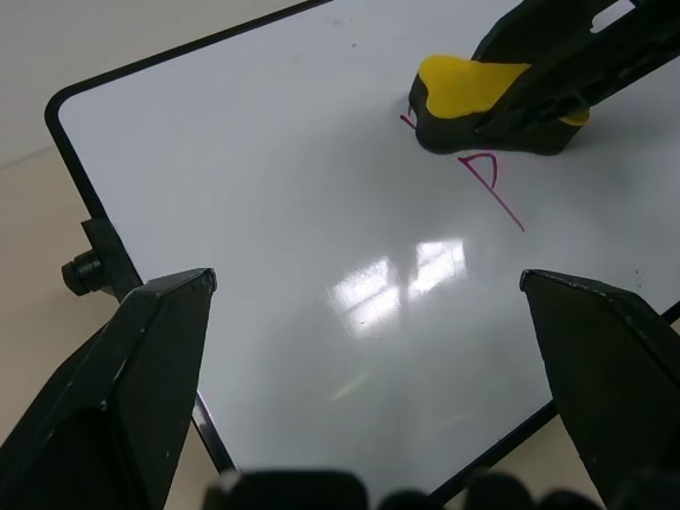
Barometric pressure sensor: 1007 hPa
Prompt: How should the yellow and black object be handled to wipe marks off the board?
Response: Grip it firmly by its sides and keep its underside flat against the board with light, even pressure.

Prompt: pixel (324, 141) or pixel (495, 402) nearer to camera
Response: Pixel (495, 402).

Prompt: camera to pixel (76, 169) distance pls
Response: 174 mm.

Prompt: How far away does the drawings located at (485, 184) sit from the point where this was shot?
Response: 192 mm.

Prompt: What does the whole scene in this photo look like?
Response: A whiteboard with a dark border fills most of the view, with a few purple-red marker strokes and bright reflections on its glossy surface. A yellow and black eraser-like object rests on the board near the marks, with a dark gripper-like part over it. More dark gripper parts show along the lower edge and sides of the photo.

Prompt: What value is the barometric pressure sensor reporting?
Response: 1007 hPa

Prompt: In this photo, does pixel (245, 209) lie less than 400 mm from the point the shot was taken from?
Response: Yes.

